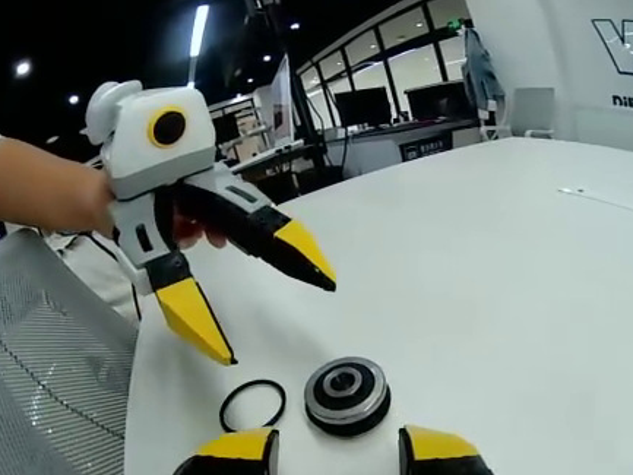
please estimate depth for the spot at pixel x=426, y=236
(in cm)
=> It's about 32.0 centimetres away.
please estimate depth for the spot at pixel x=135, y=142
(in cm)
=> It's about 16.0 centimetres away.
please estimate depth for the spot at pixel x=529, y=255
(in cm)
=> It's about 22.9 centimetres away.
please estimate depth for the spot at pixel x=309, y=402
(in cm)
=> It's about 13.6 centimetres away.
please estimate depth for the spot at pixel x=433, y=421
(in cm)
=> It's about 12.0 centimetres away.
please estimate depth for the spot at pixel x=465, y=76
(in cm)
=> It's about 201.4 centimetres away.
